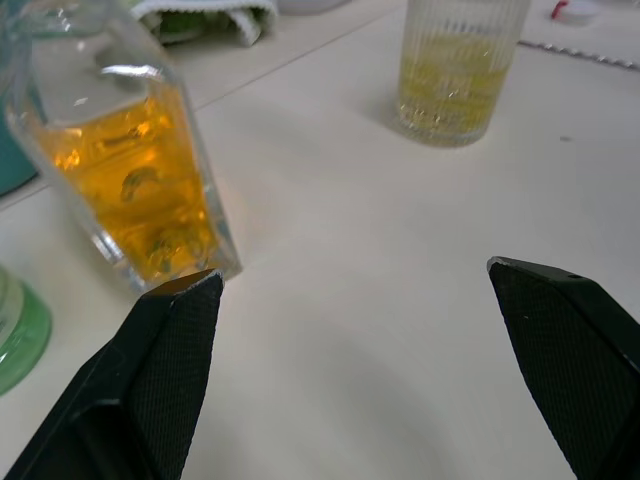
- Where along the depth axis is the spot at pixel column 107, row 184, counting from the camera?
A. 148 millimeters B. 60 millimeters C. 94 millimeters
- A
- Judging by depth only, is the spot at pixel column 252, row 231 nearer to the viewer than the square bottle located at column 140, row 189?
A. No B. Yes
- A
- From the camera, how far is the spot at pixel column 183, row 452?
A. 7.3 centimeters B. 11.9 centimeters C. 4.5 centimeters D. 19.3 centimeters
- A
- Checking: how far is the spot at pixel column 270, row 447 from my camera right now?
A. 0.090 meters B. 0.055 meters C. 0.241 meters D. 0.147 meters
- D
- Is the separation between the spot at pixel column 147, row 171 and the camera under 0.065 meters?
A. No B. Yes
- A
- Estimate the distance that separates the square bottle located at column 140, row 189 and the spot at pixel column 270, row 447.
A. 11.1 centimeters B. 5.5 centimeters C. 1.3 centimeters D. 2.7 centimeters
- A
